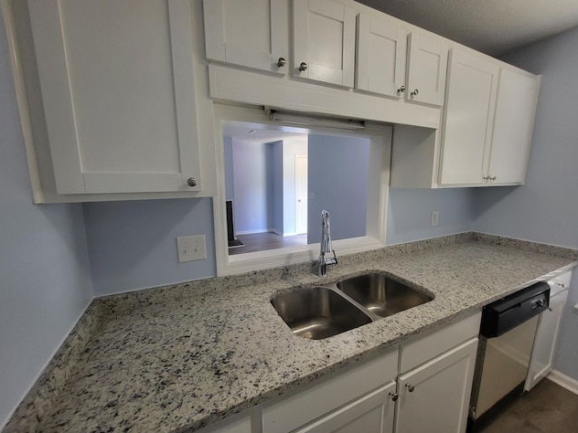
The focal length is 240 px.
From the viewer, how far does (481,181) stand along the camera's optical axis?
1567 mm

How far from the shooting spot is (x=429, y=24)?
149 centimetres

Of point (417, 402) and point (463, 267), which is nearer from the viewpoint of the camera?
point (417, 402)

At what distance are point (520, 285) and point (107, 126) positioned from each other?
76.6 inches

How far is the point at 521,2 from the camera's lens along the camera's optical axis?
1.28 meters

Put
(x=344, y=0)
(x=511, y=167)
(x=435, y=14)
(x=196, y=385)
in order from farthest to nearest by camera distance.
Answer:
1. (x=511, y=167)
2. (x=435, y=14)
3. (x=344, y=0)
4. (x=196, y=385)

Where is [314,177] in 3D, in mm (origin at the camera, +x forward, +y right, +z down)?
(3643, 384, -591)

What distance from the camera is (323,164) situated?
3390 mm

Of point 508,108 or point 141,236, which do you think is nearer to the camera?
point 141,236

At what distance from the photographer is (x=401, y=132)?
1.51 metres

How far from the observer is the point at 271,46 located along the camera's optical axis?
0.86 metres

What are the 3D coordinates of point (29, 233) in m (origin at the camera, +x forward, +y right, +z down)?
(0.61, -0.66, 0.04)

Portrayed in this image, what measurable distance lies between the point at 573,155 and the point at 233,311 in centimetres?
238

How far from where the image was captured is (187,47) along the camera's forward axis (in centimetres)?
73

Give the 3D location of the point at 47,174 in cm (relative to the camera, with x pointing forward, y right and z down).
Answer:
(64, -65, -11)

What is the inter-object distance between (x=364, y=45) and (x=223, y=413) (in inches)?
54.7

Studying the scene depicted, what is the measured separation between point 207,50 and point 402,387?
4.70 ft

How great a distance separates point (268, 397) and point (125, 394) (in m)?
0.38

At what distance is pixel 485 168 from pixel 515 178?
436 mm

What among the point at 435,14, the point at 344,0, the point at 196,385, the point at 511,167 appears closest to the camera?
the point at 196,385

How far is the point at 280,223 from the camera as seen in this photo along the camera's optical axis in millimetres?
6616

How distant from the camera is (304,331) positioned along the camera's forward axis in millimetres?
1232

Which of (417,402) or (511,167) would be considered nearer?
(417,402)
